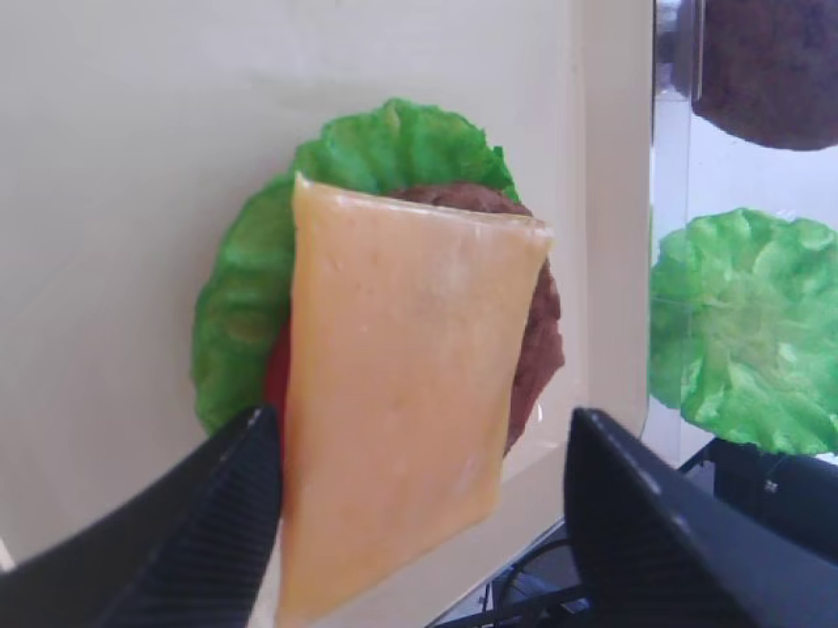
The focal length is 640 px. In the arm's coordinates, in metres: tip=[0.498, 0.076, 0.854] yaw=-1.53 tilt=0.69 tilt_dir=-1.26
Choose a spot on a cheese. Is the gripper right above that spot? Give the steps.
Cheese: at (400, 394)
Where the gripper would land: (389, 414)
Gap right in the image ≈ 0.003 m
Gap up in the image ≈ 0.004 m
Image right, in the arm's axes = (cos(yaw), sin(yaw)) = (cos(-1.53), sin(-1.53)) = (0.041, -0.999)
Image up, in the arm's axes = (-sin(yaw), cos(yaw)) = (0.999, 0.041)
Move = gap right · image right + gap up · image up = 0.003 · (0.041, -0.999) + 0.004 · (0.999, 0.041) = (0.004, -0.003) m
New position = tip + move = (0.498, 0.076) + (0.004, -0.003) = (0.502, 0.073) m
Distance to move = √(0.004² + (-0.003)²) = 0.005 m
Lined up (within 0.02 m)? 0.005 < 0.02, so yes
